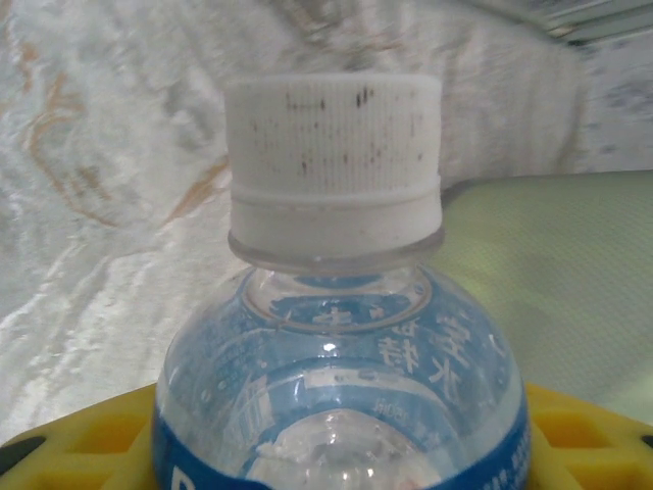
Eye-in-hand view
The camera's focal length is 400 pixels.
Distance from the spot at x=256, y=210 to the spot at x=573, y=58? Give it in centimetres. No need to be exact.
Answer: 49 cm
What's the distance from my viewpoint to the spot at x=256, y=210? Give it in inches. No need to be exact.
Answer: 3 in
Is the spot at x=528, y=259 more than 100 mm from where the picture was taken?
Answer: yes
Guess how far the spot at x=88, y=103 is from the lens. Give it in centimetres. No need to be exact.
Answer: 17 cm
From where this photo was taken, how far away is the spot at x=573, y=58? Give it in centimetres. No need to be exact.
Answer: 43 cm
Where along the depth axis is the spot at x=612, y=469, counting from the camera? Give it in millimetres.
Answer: 56 mm
